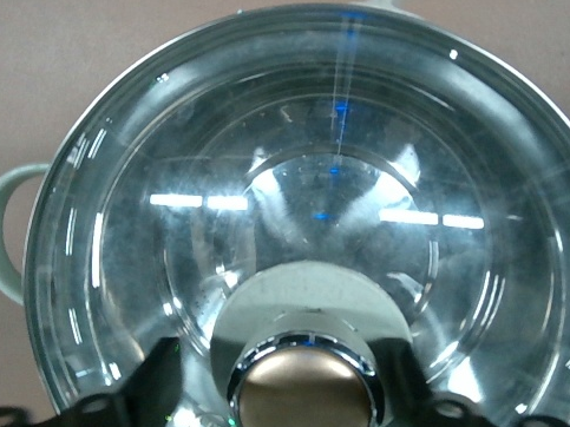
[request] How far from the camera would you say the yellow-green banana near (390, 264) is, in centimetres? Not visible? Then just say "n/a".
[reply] n/a
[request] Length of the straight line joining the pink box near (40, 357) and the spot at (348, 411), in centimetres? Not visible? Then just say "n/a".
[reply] n/a
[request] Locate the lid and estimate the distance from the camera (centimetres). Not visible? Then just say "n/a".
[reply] (322, 196), 18.8 cm
